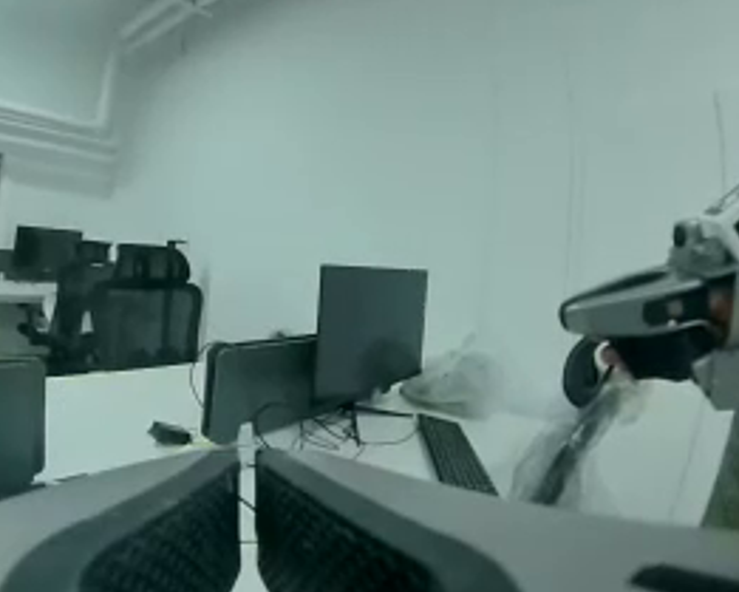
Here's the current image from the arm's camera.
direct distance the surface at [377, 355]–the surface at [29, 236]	296 centimeters
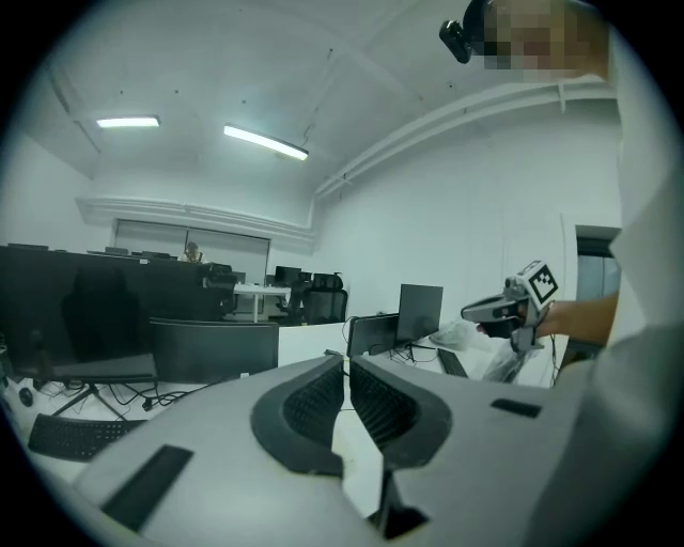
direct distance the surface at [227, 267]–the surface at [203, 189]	185 centimeters
